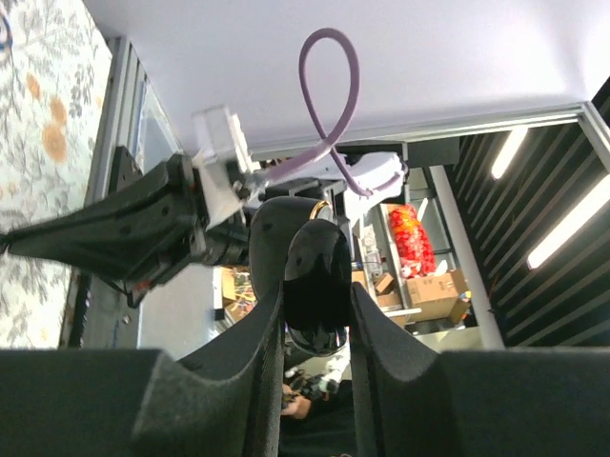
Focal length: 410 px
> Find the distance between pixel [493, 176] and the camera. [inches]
147.8
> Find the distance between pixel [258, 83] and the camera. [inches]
30.7
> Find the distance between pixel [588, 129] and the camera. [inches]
35.7
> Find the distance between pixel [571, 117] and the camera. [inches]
36.5
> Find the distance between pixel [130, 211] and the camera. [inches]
11.6
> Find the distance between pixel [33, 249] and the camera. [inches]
11.4
